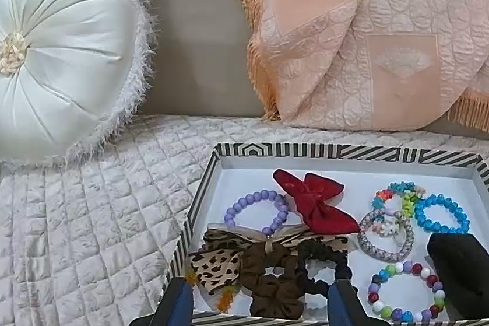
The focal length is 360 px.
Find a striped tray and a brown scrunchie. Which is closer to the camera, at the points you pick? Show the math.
Striped tray: at (238, 168), depth ≈ 43.7 cm
Brown scrunchie: at (277, 297), depth ≈ 27.3 cm
Comparison: 27.3 < 43.7
Closer to the camera: brown scrunchie
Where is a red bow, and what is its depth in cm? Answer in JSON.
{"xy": [326, 220], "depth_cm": 32.3}
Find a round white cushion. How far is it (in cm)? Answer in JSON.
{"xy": [60, 39], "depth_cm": 41.2}
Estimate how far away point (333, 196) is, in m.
0.374
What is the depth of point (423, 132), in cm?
48.8
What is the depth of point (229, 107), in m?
0.583
